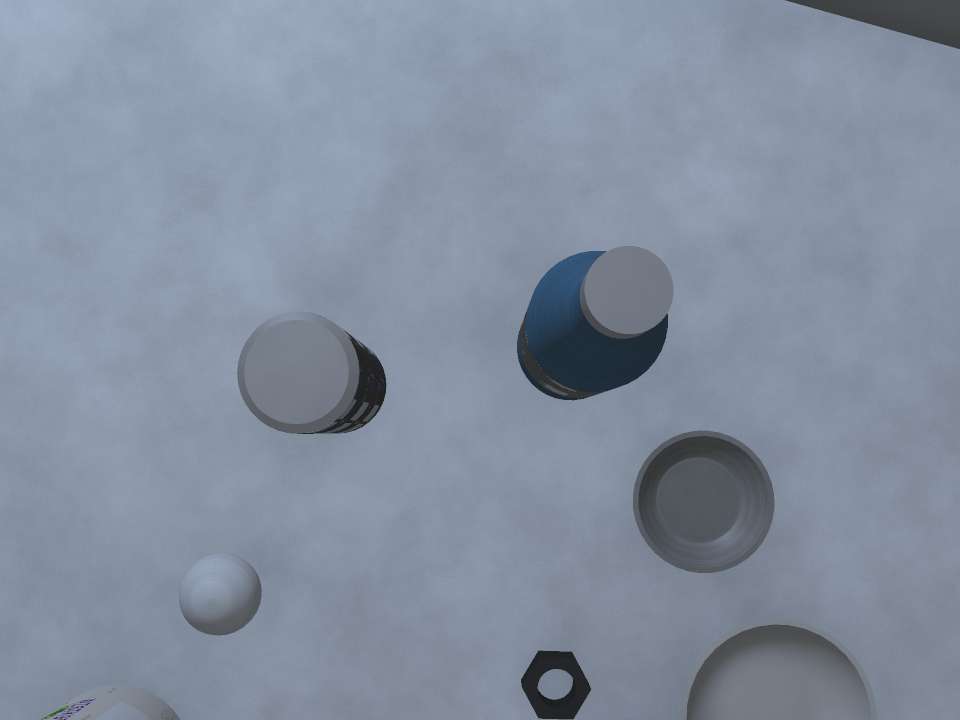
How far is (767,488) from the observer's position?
552 mm

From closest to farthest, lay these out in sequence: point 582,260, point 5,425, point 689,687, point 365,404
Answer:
point 582,260, point 365,404, point 689,687, point 5,425

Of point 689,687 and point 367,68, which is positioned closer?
point 689,687

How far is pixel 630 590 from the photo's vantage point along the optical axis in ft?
1.85

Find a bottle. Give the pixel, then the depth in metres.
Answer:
[595, 322], 0.349 metres

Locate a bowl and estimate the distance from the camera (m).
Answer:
(703,501), 0.565 m

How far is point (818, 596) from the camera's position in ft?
1.85

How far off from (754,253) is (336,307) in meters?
0.24

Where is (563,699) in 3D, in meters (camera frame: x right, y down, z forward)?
(0.045, 0.185, 0.557)

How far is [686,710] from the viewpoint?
536 millimetres

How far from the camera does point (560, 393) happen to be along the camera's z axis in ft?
1.69

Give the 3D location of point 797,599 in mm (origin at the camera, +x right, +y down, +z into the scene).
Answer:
(175, 132, 565)

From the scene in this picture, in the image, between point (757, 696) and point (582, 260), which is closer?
point (582, 260)

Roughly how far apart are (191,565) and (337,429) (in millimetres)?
142

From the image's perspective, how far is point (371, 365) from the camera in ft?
1.64

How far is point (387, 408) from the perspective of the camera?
1.879 feet

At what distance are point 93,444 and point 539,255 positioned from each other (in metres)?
0.27

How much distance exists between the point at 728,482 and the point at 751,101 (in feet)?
0.71

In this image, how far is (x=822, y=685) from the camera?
0.56 m
